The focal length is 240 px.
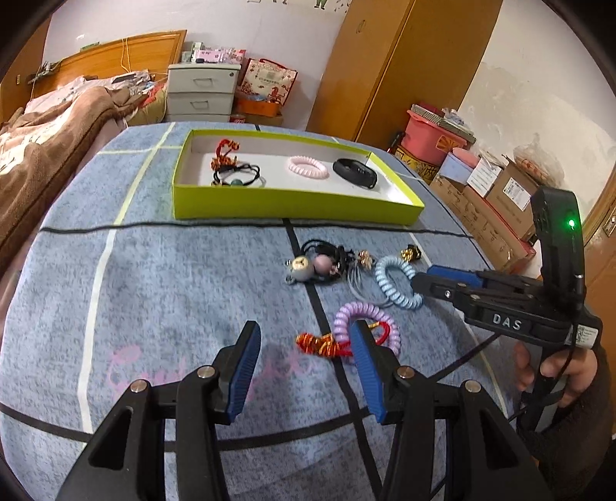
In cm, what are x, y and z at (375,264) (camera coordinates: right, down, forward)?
(6.4, -0.1, 20.9)

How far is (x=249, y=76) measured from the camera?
1.143 meters

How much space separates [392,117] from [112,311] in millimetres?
1263

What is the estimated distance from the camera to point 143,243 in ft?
0.495

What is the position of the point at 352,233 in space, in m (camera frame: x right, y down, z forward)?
(0.048, -0.031, 0.228)

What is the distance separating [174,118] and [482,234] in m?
1.517

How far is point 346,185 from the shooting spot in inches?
11.61

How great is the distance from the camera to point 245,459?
84 millimetres

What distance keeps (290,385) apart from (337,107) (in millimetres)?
1475

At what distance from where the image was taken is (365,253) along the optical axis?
192 mm

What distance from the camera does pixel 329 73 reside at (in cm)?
124.0

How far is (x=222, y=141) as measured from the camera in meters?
0.235

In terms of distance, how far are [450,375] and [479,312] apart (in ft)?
0.214

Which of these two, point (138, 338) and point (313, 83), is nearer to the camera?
point (138, 338)

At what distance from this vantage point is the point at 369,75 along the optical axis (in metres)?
0.844

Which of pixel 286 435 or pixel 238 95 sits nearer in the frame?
pixel 286 435

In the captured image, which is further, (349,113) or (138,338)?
(349,113)

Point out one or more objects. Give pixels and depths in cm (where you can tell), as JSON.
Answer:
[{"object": "blue coil tie", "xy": [397, 283]}, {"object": "red-gold knot", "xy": [323, 344], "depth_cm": 13.2}, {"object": "black band", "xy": [354, 172]}, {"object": "wooden wardrobe", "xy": [385, 69], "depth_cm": 75.3}, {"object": "pink coil tie", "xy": [308, 167]}, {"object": "green tray", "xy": [293, 204], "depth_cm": 20.3}]
